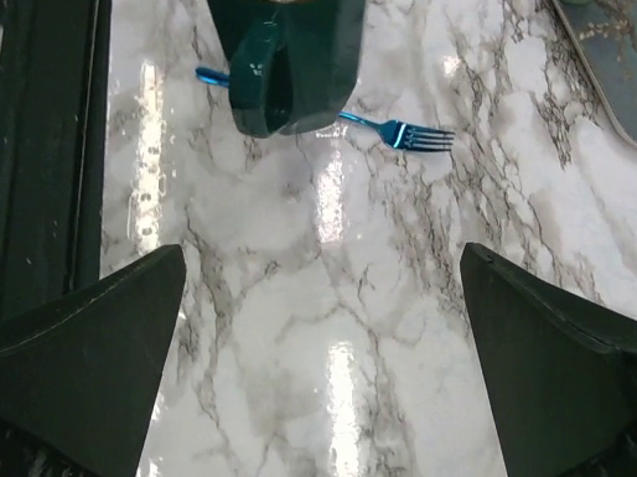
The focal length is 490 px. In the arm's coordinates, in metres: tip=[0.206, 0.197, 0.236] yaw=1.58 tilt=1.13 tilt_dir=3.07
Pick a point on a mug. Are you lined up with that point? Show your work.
Mug: pixel (289, 13)
Spot straight below the gripper: (286, 292)
Gap right in the image: about -0.009 m
Gap up in the image: about 0.107 m
Image right, in the arm's axes = (cos(yaw), sin(yaw)) = (cos(1.58), sin(1.58)) = (-0.009, 1.000)
Image up, in the arm's axes = (-sin(yaw), cos(yaw)) = (-1.000, -0.009)
Move = gap right * image right + gap up * image up = -0.009 * (-0.009, 1.000) + 0.107 * (-1.000, -0.009) = (-0.107, -0.010) m
New position = tip + move = (0.206, 0.197) + (-0.107, -0.010) = (0.099, 0.187) m
Distance to move = sqrt((-0.107)^2 + (-0.010)^2) = 0.107 m
Lined up (within 0.02 m)? 0.107 >= 0.02, so no
